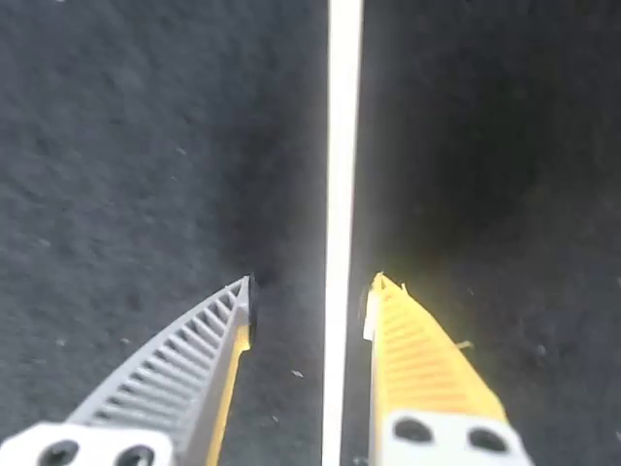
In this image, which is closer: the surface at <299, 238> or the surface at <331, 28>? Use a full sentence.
From the camera's viewpoint, the closer of the surface at <299, 238> and the surface at <331, 28> is the surface at <331, 28>.
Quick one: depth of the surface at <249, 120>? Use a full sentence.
From where the picture was taken, the surface at <249, 120> is about 10.1 centimeters away.
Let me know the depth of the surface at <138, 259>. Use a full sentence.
The distance between the camera and the surface at <138, 259> comes out to 11.4 centimeters.
